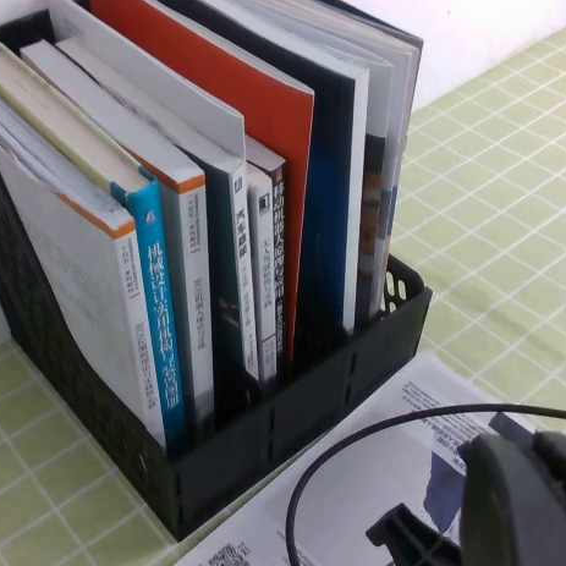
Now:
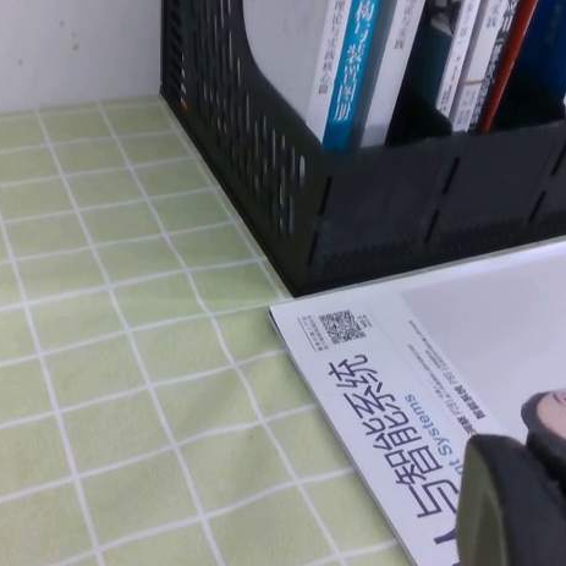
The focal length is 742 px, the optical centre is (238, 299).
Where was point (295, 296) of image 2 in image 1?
[179, 540]
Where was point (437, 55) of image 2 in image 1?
[233, 337]
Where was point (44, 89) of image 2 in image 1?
out of view
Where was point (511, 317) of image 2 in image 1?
[351, 499]
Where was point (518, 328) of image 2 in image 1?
[358, 509]
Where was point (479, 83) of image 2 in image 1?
[274, 335]
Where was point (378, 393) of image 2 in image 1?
out of view
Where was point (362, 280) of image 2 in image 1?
[229, 503]
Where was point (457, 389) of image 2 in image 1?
out of view
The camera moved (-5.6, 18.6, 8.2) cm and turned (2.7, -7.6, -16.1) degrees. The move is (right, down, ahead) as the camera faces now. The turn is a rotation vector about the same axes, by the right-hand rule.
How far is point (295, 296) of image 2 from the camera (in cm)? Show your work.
Same point in image 1: (179, 540)
Lens distortion: small
With the camera's turn undone = (179, 540) rotated by (-2.7, 7.6, 16.1) degrees = (206, 564)
Disparity in y = 564 - 296 = 268 px
Pixels from centre = 564 - 299 = 265 px
Depth = (focal length × move down - pixels from centre × move ahead) / disparity = (742 × 18.6 - 265 × 8.2) / 268 = (13801.2 - 2173) / 268 = 11628.2 / 268 = 43.4 cm
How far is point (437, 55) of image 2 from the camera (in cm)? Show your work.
Same point in image 1: (233, 337)
Lens distortion: small
With the camera's turn undone = (233, 337) rotated by (-2.7, 7.6, 16.1) degrees = (315, 383)
Disparity in y = 383 - 55 = 328 px
Pixels from centre = 383 - 299 = 84 px
Depth = (focal length × move down - pixels from centre × move ahead) / disparity = (742 × 18.6 - 84 × 8.2) / 328 = (13801.2 - 688.8) / 328 = 13112.4 / 328 = 40.0 cm
